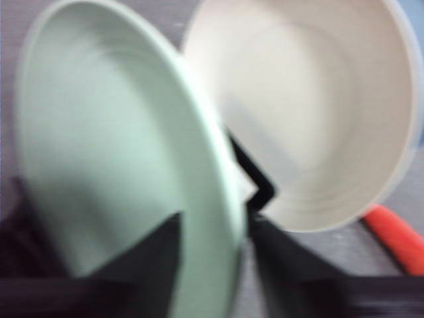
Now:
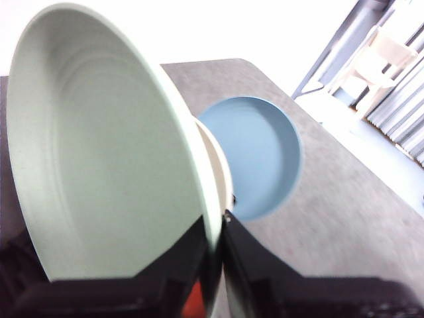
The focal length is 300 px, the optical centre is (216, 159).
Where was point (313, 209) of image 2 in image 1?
out of view
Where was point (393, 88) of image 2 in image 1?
out of view
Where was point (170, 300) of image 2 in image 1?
on the gripper
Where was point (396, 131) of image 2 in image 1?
out of view
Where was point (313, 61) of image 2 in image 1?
out of view
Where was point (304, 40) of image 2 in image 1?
out of view
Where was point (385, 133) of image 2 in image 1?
out of view
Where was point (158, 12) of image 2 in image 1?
out of view
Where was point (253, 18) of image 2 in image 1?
out of view
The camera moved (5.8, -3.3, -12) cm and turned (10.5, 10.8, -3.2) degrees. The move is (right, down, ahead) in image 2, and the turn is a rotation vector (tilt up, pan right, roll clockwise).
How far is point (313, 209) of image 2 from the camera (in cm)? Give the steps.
Same point in image 1: out of view, so can't triangulate
Depth ~ 63.1 cm
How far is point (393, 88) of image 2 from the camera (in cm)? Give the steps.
Same point in image 1: out of view, so can't triangulate
Depth ~ 289.9 cm
